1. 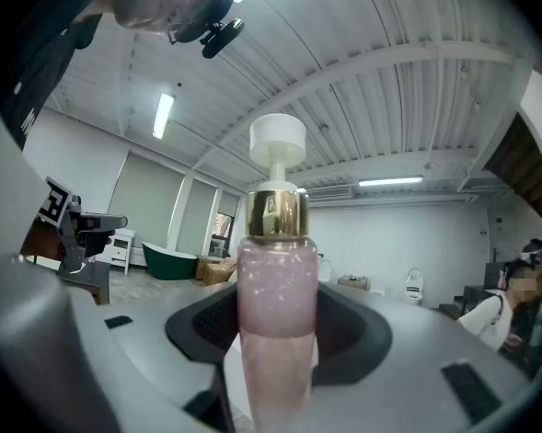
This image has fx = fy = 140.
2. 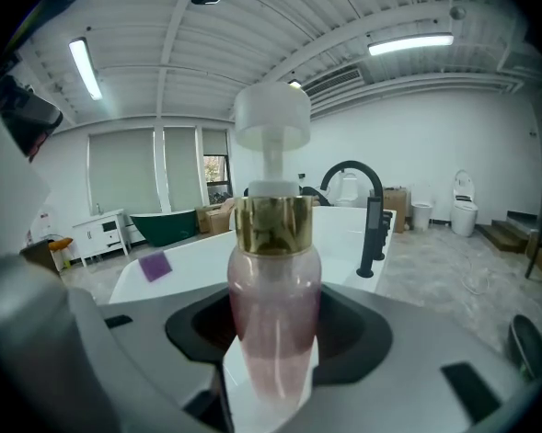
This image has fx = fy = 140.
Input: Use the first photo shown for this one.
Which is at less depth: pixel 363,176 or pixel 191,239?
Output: pixel 363,176
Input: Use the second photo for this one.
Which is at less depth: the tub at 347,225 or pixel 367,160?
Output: tub at 347,225
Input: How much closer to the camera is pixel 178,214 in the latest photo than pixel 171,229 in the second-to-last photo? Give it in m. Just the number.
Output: 0.72
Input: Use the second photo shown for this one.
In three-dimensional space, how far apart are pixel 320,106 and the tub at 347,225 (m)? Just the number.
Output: 2.79
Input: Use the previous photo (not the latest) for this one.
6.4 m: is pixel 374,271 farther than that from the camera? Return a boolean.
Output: False
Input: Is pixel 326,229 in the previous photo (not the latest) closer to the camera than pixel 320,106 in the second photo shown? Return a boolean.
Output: False
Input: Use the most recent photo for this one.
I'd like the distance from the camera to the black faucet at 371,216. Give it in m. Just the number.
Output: 0.26
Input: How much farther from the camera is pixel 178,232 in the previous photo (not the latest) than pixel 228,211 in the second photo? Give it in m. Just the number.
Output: 0.84
